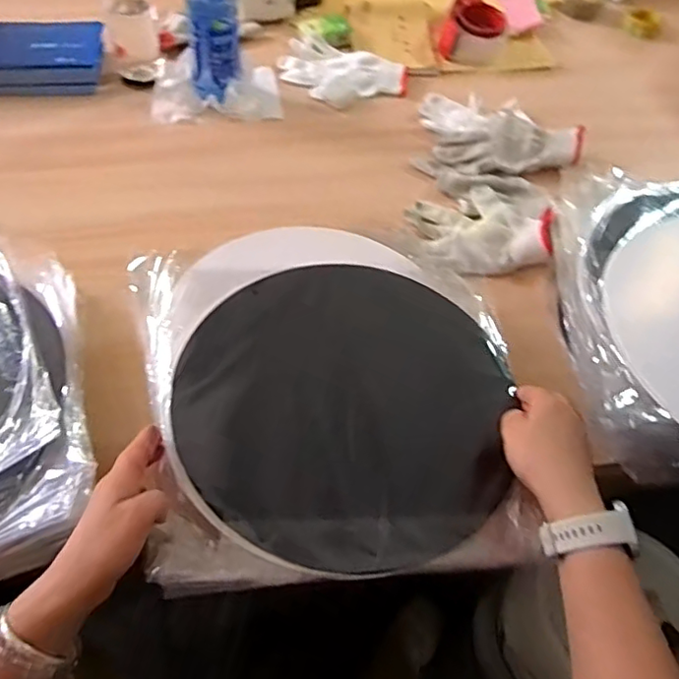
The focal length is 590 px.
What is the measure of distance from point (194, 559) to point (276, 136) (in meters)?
0.599

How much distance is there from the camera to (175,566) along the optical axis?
17.06 inches

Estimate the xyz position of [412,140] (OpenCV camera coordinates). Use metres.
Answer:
(0.100, -0.276, 0.831)

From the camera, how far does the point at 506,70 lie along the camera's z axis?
3.200ft

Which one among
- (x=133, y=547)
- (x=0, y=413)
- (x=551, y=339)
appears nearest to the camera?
(x=133, y=547)

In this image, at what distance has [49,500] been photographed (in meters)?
0.434

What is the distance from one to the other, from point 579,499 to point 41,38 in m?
0.923

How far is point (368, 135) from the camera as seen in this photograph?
838 millimetres

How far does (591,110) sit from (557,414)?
0.702 meters

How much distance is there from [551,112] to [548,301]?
1.410ft

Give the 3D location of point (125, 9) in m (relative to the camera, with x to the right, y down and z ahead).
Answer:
(-0.291, -0.448, 0.787)

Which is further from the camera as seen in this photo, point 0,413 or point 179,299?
point 179,299

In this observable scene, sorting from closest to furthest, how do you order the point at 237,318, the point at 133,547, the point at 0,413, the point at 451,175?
the point at 133,547 < the point at 0,413 < the point at 237,318 < the point at 451,175

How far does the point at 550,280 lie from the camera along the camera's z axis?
679 mm

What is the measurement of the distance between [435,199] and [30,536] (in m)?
0.592

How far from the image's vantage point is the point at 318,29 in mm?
933

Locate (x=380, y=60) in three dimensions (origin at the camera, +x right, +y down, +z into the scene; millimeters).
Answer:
(61, -428, 917)

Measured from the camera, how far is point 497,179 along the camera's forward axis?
78.3 centimetres

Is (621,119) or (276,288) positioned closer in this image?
(276,288)

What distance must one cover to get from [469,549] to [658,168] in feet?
2.341

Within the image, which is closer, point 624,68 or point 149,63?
point 149,63

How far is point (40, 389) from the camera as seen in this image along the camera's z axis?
1.553 feet

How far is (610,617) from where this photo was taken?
38.1cm
